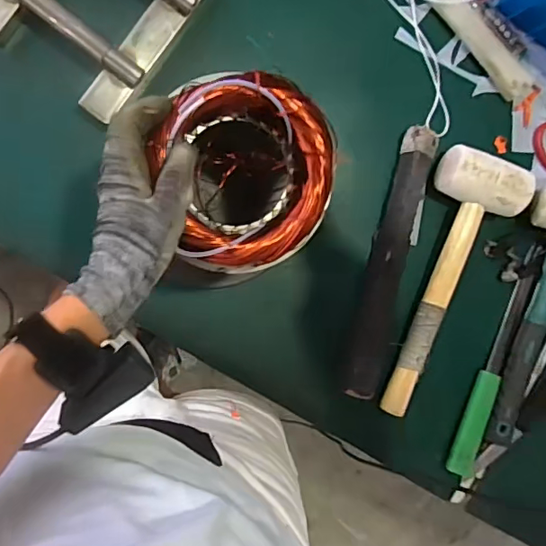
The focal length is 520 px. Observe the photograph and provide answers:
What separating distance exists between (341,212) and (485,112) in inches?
7.53

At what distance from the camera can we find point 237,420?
60.3cm

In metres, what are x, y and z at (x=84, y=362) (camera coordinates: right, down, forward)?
(-0.120, 0.056, 0.312)

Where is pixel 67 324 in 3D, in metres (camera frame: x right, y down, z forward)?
(-0.128, 0.032, 0.305)

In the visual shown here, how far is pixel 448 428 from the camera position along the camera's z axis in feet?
2.04

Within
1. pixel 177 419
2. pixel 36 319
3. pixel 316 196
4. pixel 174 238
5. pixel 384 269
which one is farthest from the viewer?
pixel 384 269

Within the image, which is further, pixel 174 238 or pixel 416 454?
pixel 416 454

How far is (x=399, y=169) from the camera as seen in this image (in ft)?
1.91

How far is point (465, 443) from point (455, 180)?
11.40 inches

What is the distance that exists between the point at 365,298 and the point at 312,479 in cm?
94.9

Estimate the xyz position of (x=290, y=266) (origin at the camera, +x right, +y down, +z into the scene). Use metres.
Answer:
(0.015, -0.008, 0.595)

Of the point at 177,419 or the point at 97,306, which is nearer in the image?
the point at 97,306

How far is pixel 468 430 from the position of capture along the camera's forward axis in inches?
24.37

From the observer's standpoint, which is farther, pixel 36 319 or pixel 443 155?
pixel 443 155

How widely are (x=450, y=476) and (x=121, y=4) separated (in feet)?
2.03

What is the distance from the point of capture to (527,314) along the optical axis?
2.039 feet

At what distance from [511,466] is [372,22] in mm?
509

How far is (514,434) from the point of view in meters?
0.61

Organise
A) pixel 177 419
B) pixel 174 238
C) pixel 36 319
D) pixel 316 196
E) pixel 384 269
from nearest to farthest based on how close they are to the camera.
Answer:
pixel 36 319, pixel 174 238, pixel 316 196, pixel 177 419, pixel 384 269

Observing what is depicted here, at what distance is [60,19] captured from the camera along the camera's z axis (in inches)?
18.37

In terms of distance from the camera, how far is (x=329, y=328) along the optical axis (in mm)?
589

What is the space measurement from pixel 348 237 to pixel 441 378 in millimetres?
199

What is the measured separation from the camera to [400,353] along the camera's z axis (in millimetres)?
597
